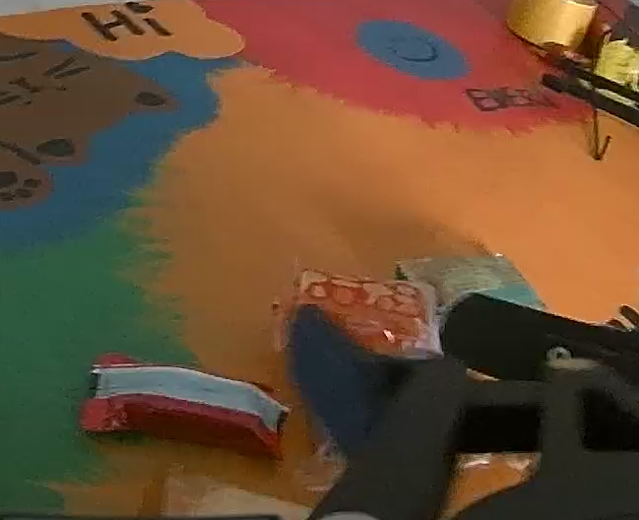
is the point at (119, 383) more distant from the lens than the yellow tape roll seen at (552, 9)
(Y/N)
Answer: N
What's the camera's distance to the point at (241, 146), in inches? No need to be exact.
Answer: The camera is 15 in from the point at (241, 146).
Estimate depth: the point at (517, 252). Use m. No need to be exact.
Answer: The depth is 0.39 m.
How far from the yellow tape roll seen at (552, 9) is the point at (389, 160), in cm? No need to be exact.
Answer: That's roughly 30 cm.
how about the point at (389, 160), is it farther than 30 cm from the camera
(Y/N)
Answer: Y
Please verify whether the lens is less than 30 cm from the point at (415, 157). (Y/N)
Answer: N
